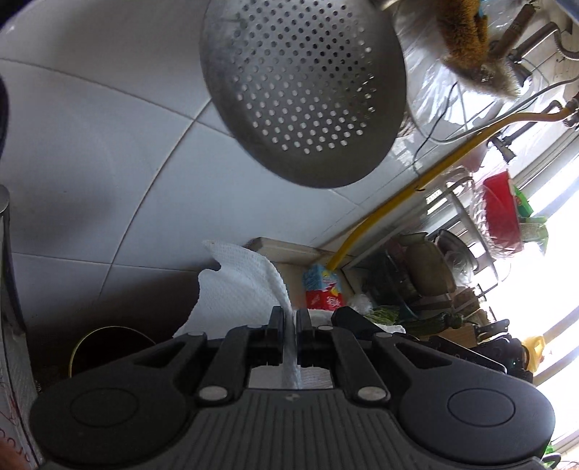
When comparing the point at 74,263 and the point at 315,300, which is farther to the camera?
the point at 315,300

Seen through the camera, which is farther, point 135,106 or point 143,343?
point 143,343

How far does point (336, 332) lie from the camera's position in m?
0.097

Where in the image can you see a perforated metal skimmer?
(304,90)

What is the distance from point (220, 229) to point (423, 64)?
0.317 meters

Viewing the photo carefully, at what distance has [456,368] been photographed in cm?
6.3

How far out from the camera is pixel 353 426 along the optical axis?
0.047 metres

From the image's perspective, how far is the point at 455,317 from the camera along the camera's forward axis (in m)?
0.634

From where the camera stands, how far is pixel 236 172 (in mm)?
280

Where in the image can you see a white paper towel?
(246, 289)

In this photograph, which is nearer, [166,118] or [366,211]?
[166,118]

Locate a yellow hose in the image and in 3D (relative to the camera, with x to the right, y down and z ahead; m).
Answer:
(409, 192), at (0.216, -0.100, 0.462)

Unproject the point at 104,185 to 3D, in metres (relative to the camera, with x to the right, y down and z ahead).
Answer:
(-0.182, -0.059, 0.211)

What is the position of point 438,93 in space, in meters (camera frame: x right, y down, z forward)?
(0.166, -0.174, 0.238)

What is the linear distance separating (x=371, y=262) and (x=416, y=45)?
0.619 meters

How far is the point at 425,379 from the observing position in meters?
0.061

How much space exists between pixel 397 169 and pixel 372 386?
0.400 metres

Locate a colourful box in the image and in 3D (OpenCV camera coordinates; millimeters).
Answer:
(322,286), at (53, 70, 475)

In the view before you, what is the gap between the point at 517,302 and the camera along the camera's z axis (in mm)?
667

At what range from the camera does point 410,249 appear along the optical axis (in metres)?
0.636

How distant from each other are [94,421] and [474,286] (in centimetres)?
92.1
